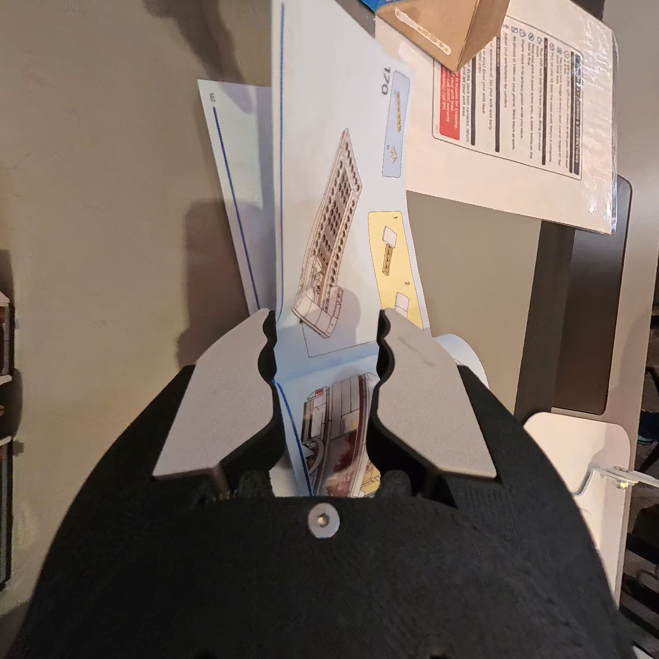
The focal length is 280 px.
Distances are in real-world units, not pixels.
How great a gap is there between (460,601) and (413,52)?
0.308 meters

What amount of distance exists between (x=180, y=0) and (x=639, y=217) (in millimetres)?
463

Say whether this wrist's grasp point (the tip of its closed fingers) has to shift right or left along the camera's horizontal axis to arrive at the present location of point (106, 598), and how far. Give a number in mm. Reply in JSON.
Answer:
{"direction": "left", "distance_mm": 32}

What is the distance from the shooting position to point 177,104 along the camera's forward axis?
159mm

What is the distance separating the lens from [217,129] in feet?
0.535

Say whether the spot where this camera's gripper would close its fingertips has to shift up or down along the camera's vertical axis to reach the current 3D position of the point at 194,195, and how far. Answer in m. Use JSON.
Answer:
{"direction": "up", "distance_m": 0.070}

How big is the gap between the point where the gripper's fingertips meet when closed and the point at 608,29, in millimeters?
450

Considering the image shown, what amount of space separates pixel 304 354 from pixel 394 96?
18.6 cm

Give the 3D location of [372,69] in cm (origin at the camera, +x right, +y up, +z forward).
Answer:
(2.6, 15.8, 16.8)

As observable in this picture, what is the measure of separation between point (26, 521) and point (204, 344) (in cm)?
11.7

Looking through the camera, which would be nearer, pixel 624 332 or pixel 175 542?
pixel 175 542

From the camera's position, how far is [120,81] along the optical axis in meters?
0.150

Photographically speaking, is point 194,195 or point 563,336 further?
point 563,336

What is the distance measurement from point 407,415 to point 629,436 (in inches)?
15.32

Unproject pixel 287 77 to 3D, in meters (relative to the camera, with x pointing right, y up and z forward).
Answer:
(-0.017, 0.105, 0.116)

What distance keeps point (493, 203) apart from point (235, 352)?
25.3 cm

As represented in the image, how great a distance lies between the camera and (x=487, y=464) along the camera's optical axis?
63 millimetres

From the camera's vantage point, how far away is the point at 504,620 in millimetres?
39

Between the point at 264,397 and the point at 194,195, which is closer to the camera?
the point at 264,397

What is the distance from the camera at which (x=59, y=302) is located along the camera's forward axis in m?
0.141

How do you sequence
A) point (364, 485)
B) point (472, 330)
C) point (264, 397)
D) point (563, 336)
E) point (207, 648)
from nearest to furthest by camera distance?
point (207, 648) < point (264, 397) < point (364, 485) < point (472, 330) < point (563, 336)

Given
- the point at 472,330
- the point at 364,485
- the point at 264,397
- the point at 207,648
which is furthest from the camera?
the point at 472,330

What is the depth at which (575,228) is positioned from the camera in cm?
27.3

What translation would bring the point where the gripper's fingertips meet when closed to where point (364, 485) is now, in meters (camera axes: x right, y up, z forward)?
(0.020, -0.093, 0.005)

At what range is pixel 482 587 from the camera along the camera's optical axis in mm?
42

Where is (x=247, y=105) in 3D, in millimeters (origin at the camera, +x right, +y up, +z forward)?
(-50, 137, 169)

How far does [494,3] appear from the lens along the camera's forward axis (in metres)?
0.218
